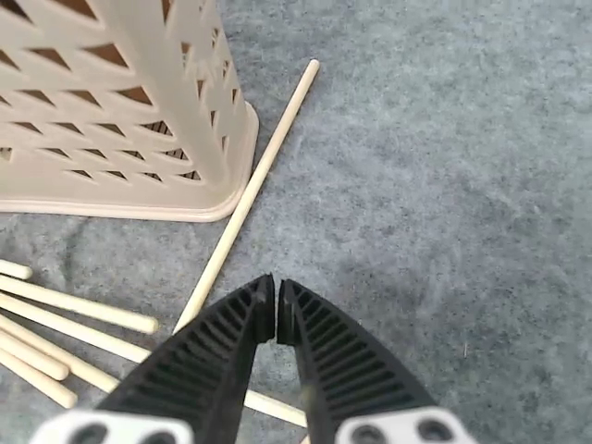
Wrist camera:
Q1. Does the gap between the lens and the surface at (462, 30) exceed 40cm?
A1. no

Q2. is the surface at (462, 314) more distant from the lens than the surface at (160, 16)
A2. yes

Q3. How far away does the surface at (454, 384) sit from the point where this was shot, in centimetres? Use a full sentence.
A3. The estimated depth of the surface at (454, 384) from the camera is 15.2cm.

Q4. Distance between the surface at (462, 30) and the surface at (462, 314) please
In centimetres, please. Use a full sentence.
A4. The surface at (462, 30) and the surface at (462, 314) are 14.8cm apart.

